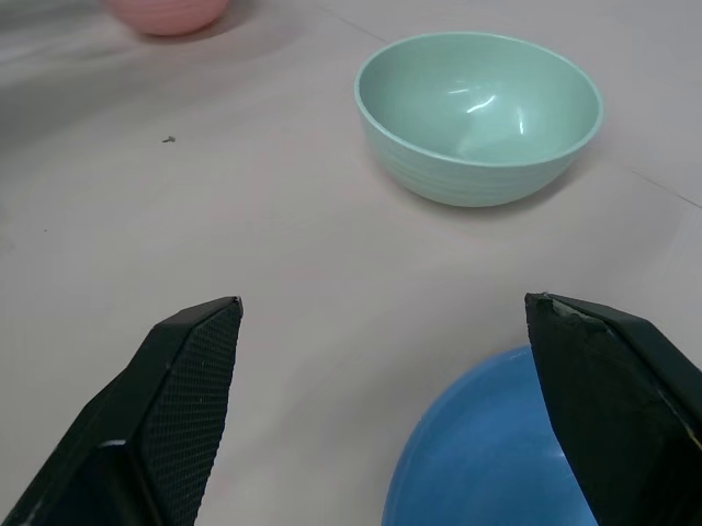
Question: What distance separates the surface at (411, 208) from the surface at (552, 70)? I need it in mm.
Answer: approx. 123mm

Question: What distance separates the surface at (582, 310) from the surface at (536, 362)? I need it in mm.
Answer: approx. 21mm

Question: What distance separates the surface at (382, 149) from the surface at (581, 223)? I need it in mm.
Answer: approx. 118mm

